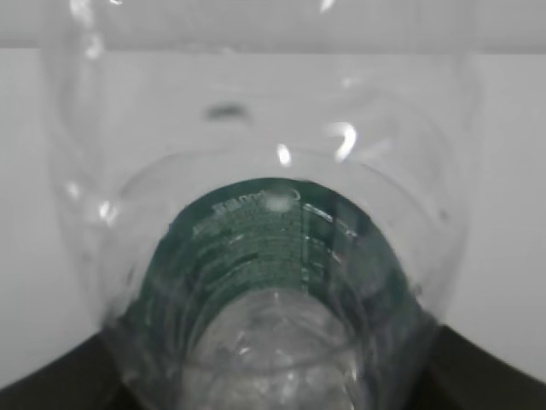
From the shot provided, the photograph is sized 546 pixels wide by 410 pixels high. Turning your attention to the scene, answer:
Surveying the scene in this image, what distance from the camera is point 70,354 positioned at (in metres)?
0.074

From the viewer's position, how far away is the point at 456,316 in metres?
0.161

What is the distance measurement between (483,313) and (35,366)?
170 mm

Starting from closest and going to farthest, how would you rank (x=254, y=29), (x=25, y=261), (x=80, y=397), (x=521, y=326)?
(x=80, y=397) < (x=521, y=326) < (x=25, y=261) < (x=254, y=29)

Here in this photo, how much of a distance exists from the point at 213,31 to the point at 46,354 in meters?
0.291

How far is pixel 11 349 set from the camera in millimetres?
164

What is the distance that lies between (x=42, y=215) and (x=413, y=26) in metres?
0.304

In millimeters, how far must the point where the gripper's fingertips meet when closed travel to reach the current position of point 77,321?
98

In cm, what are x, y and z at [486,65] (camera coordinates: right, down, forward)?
(16.0, -9.4, 31.9)

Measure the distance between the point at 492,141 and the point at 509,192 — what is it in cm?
4.6

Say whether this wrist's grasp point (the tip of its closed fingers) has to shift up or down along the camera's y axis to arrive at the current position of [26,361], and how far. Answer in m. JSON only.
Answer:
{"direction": "down", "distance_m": 0.040}

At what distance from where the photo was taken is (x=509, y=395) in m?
0.061

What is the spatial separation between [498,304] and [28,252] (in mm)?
210

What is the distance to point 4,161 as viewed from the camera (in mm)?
266

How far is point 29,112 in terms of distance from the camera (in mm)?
313

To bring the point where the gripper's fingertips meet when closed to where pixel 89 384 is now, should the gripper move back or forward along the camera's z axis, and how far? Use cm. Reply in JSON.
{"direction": "back", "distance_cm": 5.7}

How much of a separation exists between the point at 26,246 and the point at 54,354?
69mm

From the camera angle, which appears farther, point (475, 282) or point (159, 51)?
point (159, 51)

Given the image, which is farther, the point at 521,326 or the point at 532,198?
the point at 532,198

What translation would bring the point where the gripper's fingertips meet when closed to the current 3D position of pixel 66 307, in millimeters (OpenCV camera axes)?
(-87, 24, 56)

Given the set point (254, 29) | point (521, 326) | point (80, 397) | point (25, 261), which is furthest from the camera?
point (254, 29)

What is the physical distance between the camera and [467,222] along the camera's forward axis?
19.6 cm

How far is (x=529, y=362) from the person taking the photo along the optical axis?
145 millimetres

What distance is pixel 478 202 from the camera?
20.7 cm

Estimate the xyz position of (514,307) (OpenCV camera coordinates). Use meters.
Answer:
(0.092, 0.045, 0.162)

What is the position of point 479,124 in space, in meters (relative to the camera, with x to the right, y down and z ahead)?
(0.125, -0.040, 0.258)
